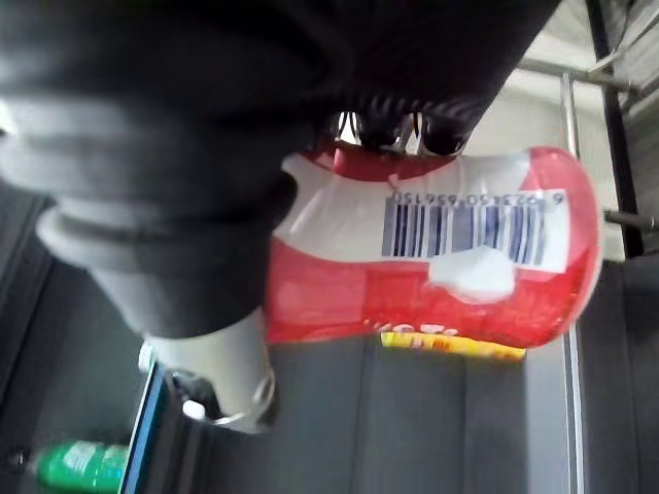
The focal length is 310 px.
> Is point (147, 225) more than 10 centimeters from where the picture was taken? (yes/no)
No
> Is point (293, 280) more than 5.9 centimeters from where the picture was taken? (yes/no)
Yes
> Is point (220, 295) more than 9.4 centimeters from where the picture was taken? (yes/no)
No
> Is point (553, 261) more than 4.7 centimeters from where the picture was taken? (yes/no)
Yes
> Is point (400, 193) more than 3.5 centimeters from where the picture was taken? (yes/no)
Yes
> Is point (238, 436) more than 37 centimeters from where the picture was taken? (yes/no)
Yes
